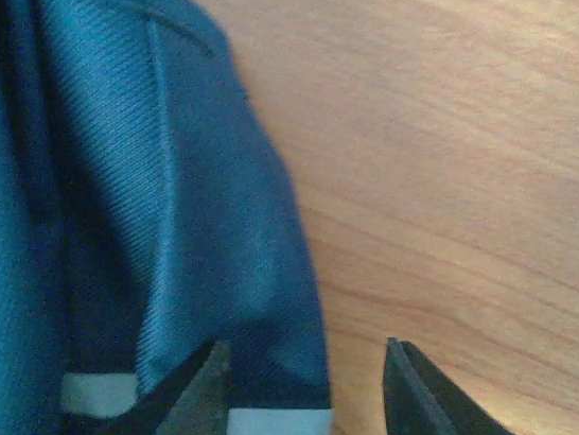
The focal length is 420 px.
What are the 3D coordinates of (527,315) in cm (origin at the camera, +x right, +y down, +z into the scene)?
(7.1, 2.9, 12.1)

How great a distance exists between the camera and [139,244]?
10.9 centimetres

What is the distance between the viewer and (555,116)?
0.425 ft

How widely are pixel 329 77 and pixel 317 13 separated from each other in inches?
1.13

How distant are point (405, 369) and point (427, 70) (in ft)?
0.354

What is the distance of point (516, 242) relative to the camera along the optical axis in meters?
0.126

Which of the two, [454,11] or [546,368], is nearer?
[546,368]

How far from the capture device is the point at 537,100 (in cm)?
13.2

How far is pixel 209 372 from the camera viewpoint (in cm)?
7.7

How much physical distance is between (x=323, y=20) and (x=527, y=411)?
0.148 metres

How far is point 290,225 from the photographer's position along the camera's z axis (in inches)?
5.08

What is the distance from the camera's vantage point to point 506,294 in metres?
0.123

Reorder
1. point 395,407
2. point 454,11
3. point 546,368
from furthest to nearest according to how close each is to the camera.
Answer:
point 454,11 > point 546,368 > point 395,407

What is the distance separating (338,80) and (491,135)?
0.185 feet

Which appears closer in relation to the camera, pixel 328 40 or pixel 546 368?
pixel 546 368

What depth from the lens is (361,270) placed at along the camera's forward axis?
0.446 ft

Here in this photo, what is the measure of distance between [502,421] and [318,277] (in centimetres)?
6.8

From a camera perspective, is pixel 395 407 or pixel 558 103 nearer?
pixel 395 407

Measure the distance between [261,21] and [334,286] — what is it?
4.26 inches

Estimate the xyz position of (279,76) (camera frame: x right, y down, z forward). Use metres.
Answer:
(-0.004, -0.054, 0.159)

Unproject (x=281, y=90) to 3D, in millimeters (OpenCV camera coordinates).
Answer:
(-3, -48, 157)

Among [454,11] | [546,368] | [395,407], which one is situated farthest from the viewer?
[454,11]

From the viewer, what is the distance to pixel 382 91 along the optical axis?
14.6cm
